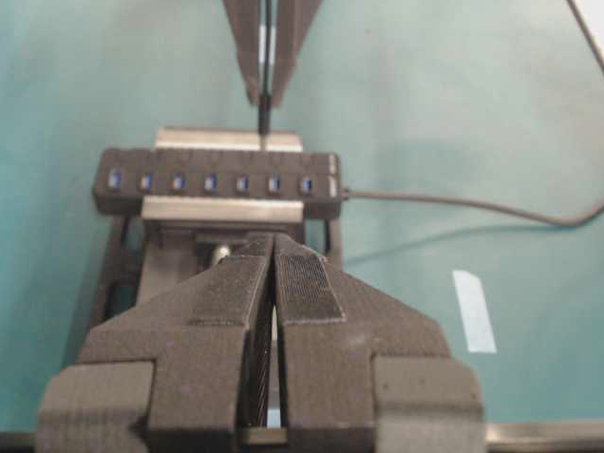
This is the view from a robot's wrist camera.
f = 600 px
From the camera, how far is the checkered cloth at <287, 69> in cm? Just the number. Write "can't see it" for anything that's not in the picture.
can't see it
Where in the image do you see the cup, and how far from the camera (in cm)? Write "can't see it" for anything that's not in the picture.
can't see it
